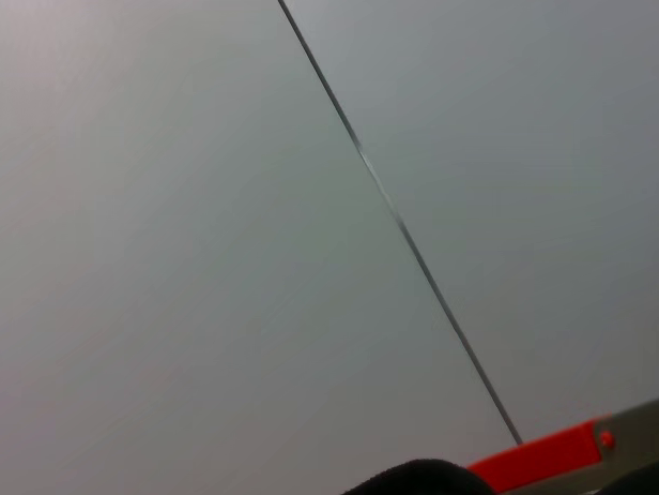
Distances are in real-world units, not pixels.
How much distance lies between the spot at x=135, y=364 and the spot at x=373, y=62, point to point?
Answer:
Straight line: 0.280 m.
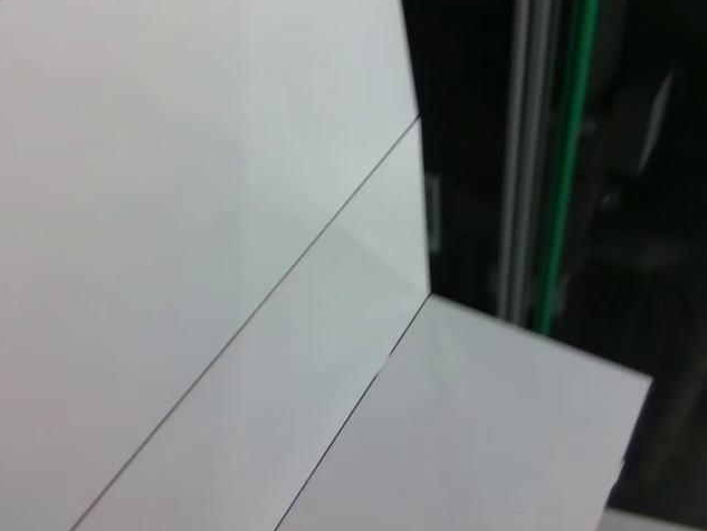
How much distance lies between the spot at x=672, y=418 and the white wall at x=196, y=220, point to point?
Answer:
Straight line: 3.100 m.
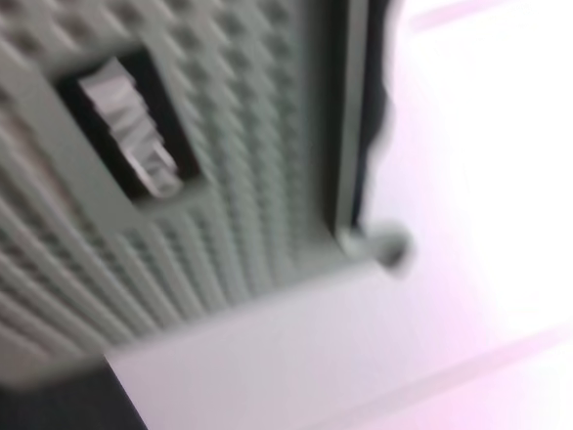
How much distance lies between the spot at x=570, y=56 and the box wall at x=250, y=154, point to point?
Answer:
Straight line: 0.394 m.
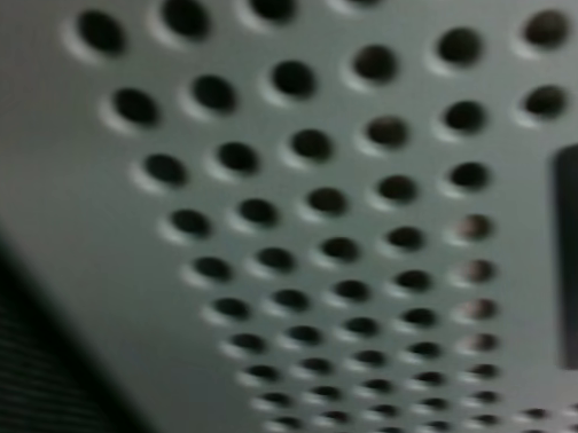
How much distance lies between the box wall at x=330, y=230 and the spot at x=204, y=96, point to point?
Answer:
Straight line: 0.027 m.
